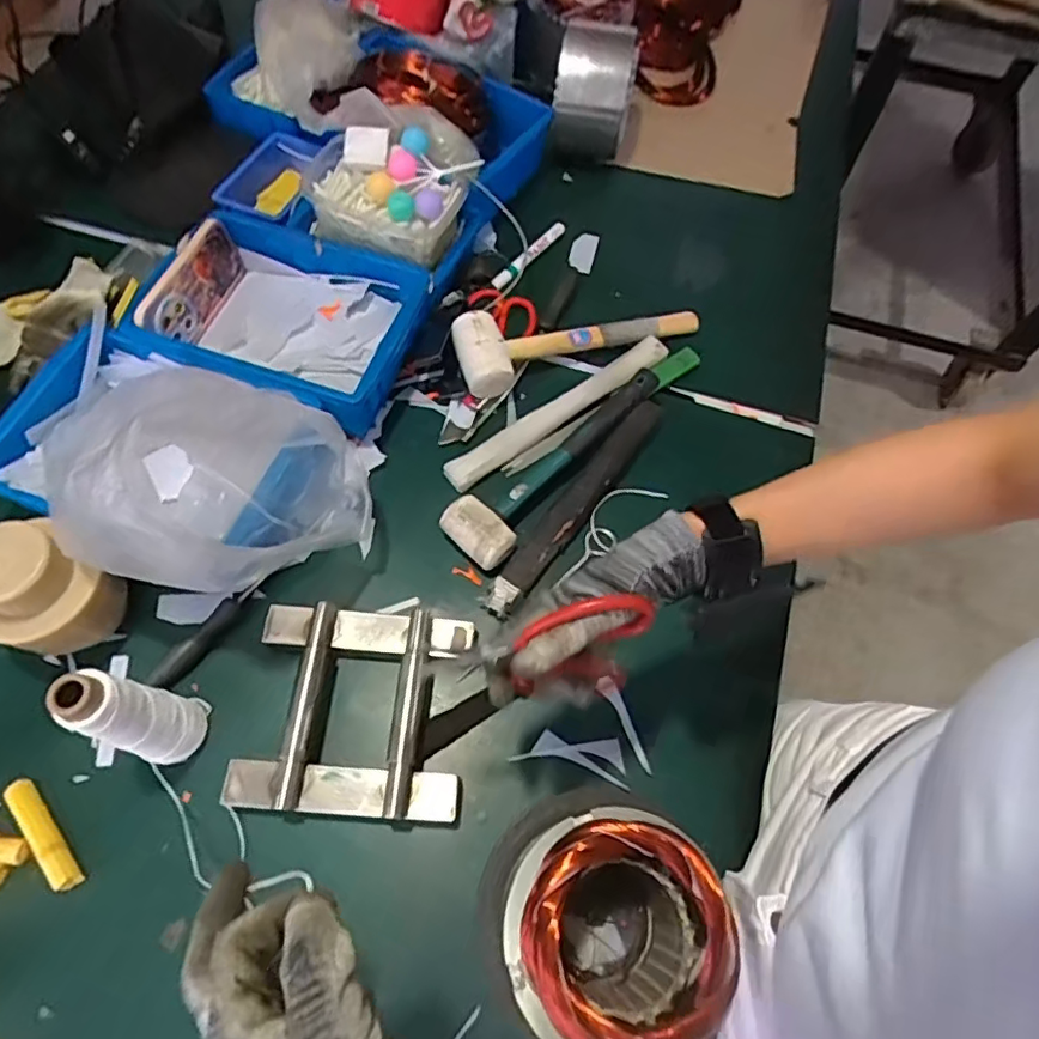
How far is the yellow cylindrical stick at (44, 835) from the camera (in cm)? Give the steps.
Opposite edges: (14, 781), (71, 890)
Physical span ~ 10.3 cm
Apparent span = sqrt((71 - 14)**2 + (890 - 781)**2) = 123 px
Focal length ~ 670 px
Depth = focal length * physical span / apparent span = 670 * 10.3 / 123 = 56.1 cm
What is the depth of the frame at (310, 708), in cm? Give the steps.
Opposite edges: (221, 790), (461, 790)
Physical span ~ 21.5 cm
Apparent span = 461 - 221 = 240 px
Depth = focal length * physical span / apparent span = 670 * 21.5 / 240 = 60.0 cm
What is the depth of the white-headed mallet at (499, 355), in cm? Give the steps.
Opposite edges: (466, 388), (697, 315)
Physical span ~ 28.2 cm
Apparent span = sqrt((697 - 466)**2 + (388 - 315)**2) = 242 px
Depth = focal length * physical span / apparent span = 670 * 28.2 / 242 = 78.1 cm
